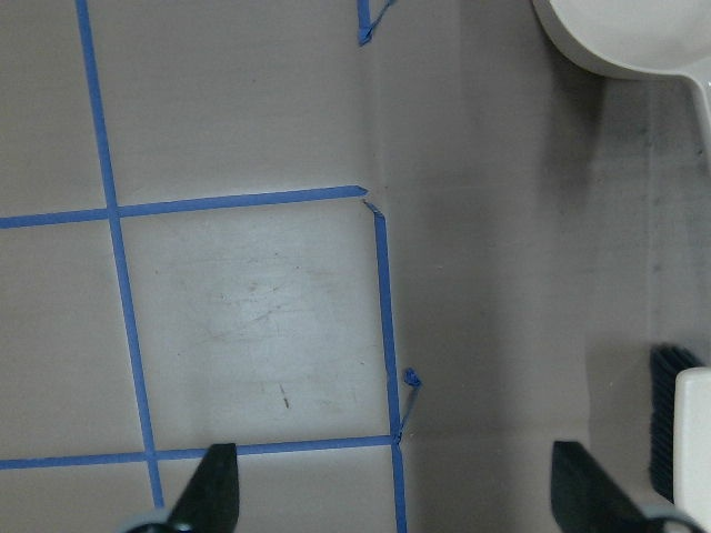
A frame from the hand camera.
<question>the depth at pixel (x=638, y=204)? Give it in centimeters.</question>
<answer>around 45.4 centimeters</answer>
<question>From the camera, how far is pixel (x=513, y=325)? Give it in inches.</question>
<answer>around 18.7 inches</answer>
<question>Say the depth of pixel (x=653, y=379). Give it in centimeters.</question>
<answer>around 47.9 centimeters</answer>
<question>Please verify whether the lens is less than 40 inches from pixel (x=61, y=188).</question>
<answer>yes</answer>
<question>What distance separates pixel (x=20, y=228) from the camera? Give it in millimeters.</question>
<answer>around 470 millimeters</answer>
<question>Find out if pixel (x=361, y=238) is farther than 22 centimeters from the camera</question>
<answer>yes</answer>
